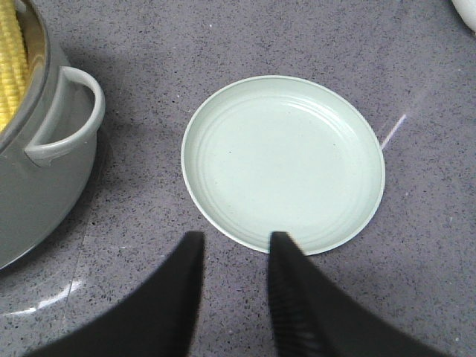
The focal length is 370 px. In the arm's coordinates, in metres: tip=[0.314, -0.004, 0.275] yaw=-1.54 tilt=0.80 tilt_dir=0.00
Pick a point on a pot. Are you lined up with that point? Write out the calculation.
Pot: pixel (48, 140)
Spot straight below the gripper: (223, 309)
Offset right in the picture ≈ -0.125 m
Offset up in the picture ≈ 0.099 m
Picture right, in the arm's axes = (cos(yaw), sin(yaw)) = (cos(-1.54), sin(-1.54)) = (0.031, -1.000)
Picture up, in the arm's axes = (-sin(yaw), cos(yaw)) = (1.000, 0.031)
Move = offset right * picture right + offset up * picture up = -0.125 * (0.031, -1.000) + 0.099 * (1.000, 0.031) = (0.095, 0.128) m
New position = tip + move = (0.314, -0.004) + (0.095, 0.128) = (0.409, 0.124) m
Length of the move = sqrt(0.095^2 + 0.128^2) = 0.159 m
Lined up (within 0.02 m)? 0.159 >= 0.02, so no
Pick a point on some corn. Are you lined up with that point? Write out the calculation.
Corn: pixel (13, 67)
Spot straight below the gripper: (223, 309)
Offset right in the picture ≈ -0.156 m
Offset up in the picture ≈ 0.152 m
Picture right, in the arm's axes = (cos(yaw), sin(yaw)) = (cos(-1.54), sin(-1.54)) = (0.031, -1.000)
Picture up, in the arm's axes = (-sin(yaw), cos(yaw)) = (1.000, 0.031)
Move = offset right * picture right + offset up * picture up = -0.156 * (0.031, -1.000) + 0.152 * (1.000, 0.031) = (0.147, 0.161) m
New position = tip + move = (0.314, -0.004) + (0.147, 0.161) = (0.461, 0.157) m
Length of the move = sqrt(0.147^2 + 0.161^2) = 0.218 m
Lined up (within 0.02 m)? 0.218 >= 0.02, so no
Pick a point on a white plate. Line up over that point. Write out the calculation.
White plate: pixel (281, 156)
Spot straight below the gripper: (223, 309)
Offset right in the picture ≈ 0.057 m
Offset up in the picture ≈ 0.151 m
Picture right, in the arm's axes = (cos(yaw), sin(yaw)) = (cos(-1.54), sin(-1.54)) = (0.031, -1.000)
Picture up, in the arm's axes = (-sin(yaw), cos(yaw)) = (1.000, 0.031)
Move = offset right * picture right + offset up * picture up = 0.057 * (0.031, -1.000) + 0.151 * (1.000, 0.031) = (0.153, -0.052) m
New position = tip + move = (0.314, -0.004) + (0.153, -0.052) = (0.467, -0.056) m
Length of the move = sqrt(0.153^2 + (-0.052)^2) = 0.162 m
Lined up to begin with (within 0.02 m)? 0.162 >= 0.02, so no
